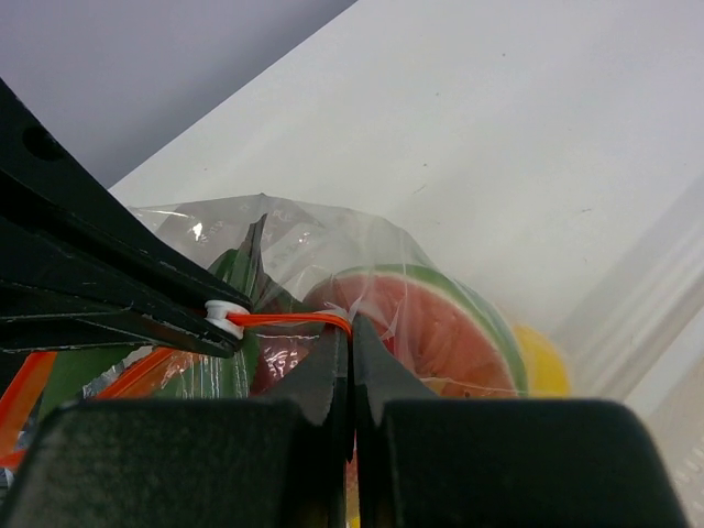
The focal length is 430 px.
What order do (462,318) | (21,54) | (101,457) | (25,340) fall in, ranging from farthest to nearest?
(21,54)
(462,318)
(25,340)
(101,457)

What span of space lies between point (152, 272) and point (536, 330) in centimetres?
29.8

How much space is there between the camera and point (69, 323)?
0.477 ft

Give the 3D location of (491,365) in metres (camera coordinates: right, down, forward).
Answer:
(0.060, 0.043, 0.190)

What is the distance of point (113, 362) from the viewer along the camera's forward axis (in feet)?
0.507

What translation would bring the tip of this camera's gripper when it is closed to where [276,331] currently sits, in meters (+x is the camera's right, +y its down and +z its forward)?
(-0.026, 0.003, 0.003)

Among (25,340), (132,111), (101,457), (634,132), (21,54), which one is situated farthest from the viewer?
(132,111)

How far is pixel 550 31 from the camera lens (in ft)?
1.637

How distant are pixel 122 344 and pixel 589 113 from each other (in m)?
0.459

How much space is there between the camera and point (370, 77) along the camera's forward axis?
0.545 metres

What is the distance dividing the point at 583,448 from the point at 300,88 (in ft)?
1.975

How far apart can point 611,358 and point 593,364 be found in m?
0.014

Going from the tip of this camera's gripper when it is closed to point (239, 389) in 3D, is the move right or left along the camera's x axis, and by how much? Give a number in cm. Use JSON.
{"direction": "left", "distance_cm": 4.0}

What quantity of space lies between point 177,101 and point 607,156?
21.84 inches

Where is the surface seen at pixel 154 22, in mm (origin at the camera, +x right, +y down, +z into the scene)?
(-255, -310, 537)

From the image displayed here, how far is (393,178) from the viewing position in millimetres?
454

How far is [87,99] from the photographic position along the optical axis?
1.785ft

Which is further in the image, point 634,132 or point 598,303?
point 634,132

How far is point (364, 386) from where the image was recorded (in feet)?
0.278

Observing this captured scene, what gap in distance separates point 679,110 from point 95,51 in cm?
64.4

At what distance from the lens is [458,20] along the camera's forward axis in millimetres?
553

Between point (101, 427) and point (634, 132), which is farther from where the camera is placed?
point (634, 132)

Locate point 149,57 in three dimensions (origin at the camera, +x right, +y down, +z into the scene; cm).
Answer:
(-27.1, -27.6, 55.7)

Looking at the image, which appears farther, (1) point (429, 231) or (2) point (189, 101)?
(2) point (189, 101)

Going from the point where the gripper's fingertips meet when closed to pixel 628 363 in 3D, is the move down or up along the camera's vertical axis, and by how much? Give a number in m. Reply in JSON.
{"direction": "down", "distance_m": 0.051}

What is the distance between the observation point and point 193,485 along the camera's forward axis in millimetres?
30

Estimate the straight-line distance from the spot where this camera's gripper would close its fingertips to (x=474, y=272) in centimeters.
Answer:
25.5
